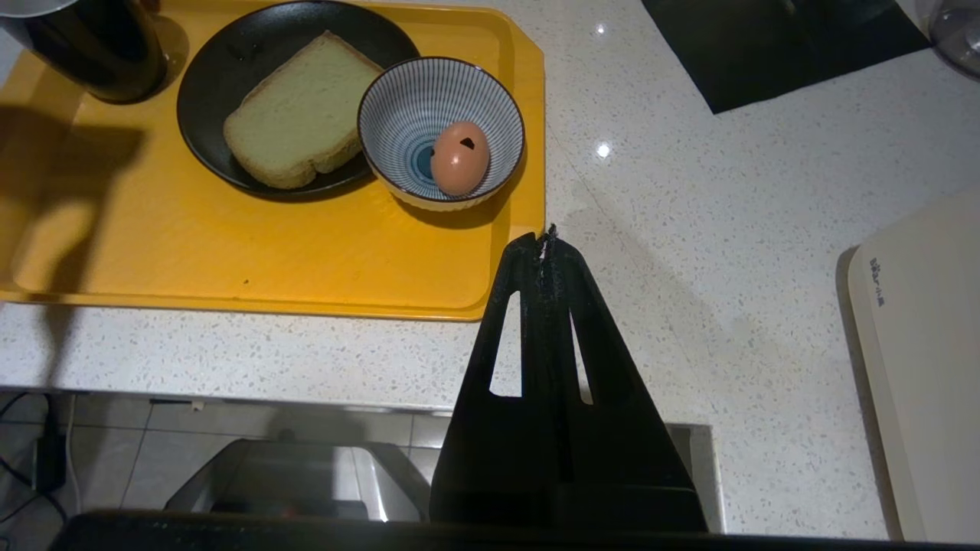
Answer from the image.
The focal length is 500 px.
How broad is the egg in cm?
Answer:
approximately 4.0 centimetres
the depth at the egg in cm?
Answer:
approximately 34.2 centimetres
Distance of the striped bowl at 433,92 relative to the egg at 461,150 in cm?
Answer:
approximately 5.8 centimetres
